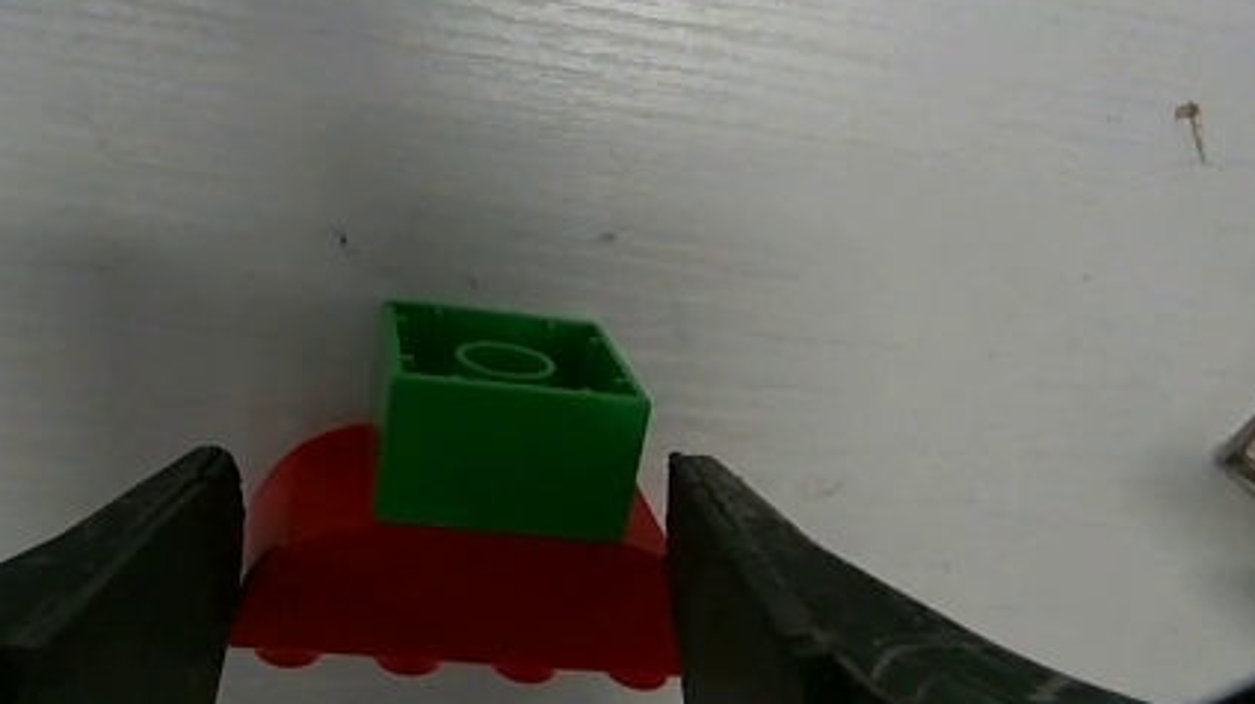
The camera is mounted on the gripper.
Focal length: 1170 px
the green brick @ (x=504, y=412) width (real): 0.03 meters.
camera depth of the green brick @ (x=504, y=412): 0.13 meters.
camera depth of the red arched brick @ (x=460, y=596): 0.14 meters.
